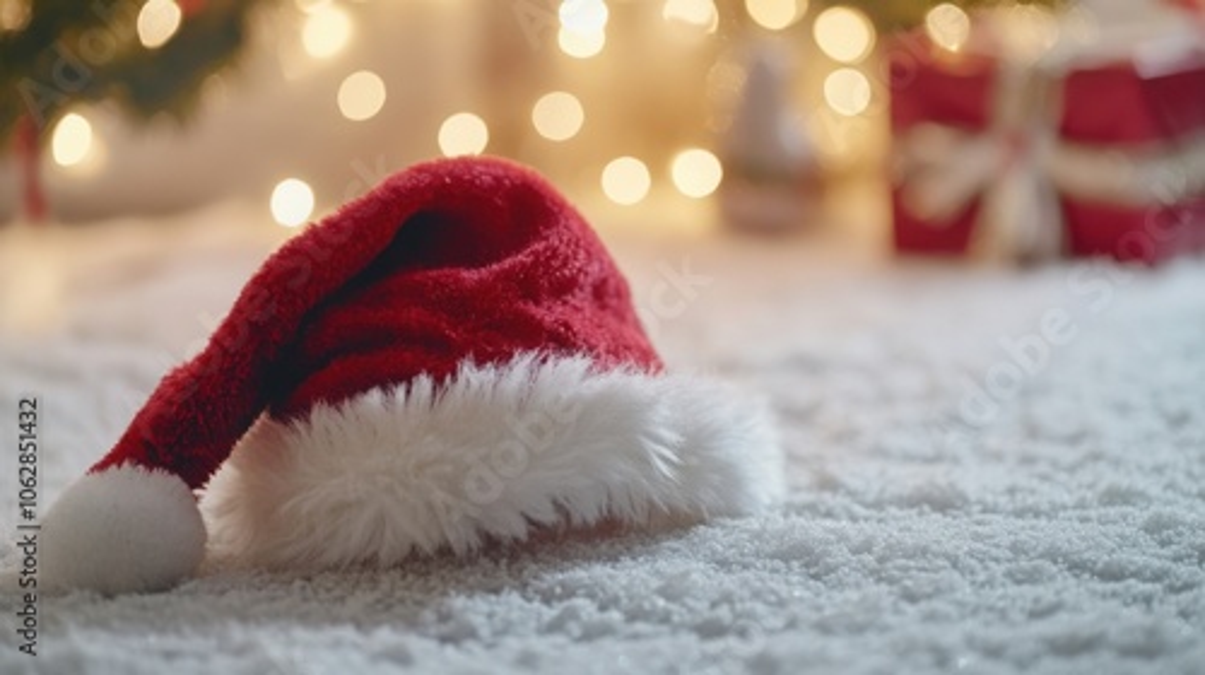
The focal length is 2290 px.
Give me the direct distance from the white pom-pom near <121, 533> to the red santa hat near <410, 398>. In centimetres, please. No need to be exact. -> About 15 cm.
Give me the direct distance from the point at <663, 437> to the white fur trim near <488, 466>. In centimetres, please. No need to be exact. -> About 9 cm.
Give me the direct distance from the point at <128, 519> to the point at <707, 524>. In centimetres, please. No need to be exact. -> About 28 cm.
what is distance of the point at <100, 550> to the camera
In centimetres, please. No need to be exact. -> About 105 cm.
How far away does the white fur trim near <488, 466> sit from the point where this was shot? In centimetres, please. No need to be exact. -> It's roughly 107 cm from the lens.
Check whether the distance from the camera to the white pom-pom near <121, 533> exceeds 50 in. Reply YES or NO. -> NO
